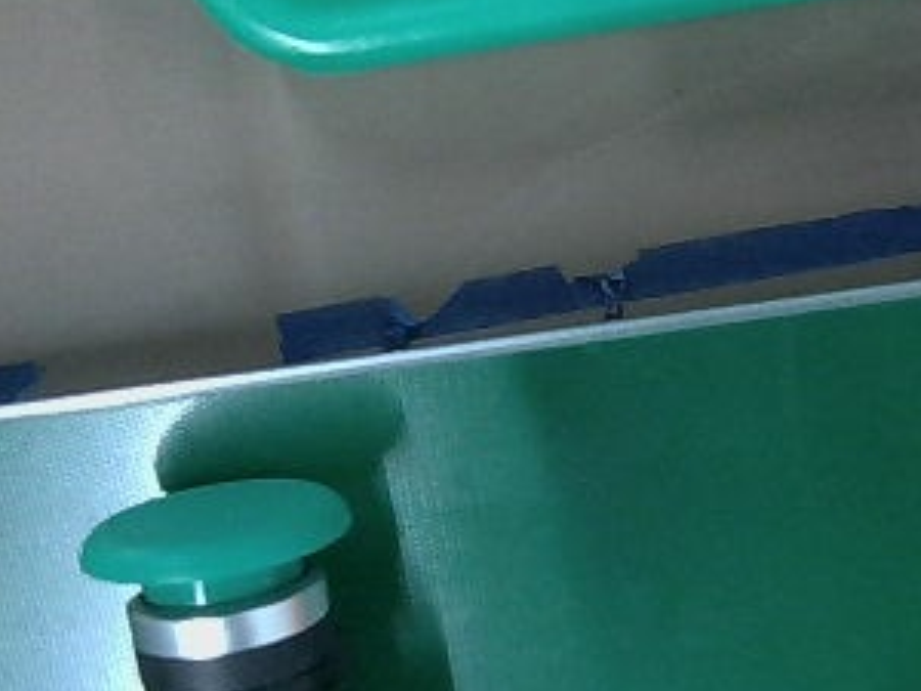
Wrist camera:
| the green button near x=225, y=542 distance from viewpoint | 205 mm |
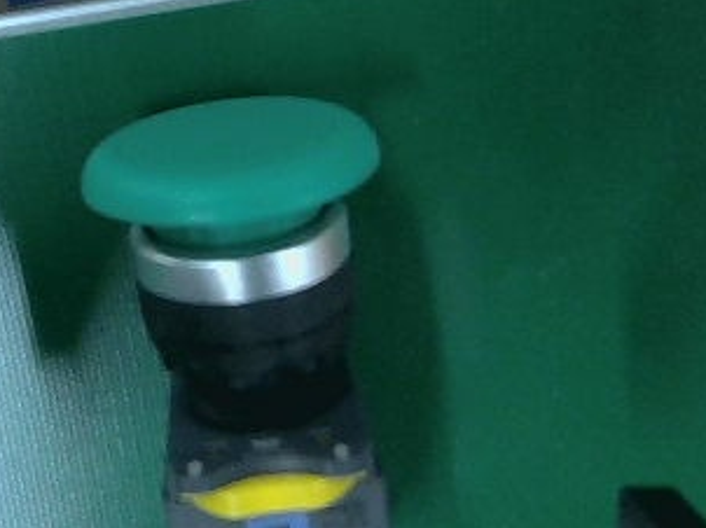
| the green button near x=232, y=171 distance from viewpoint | 149 mm |
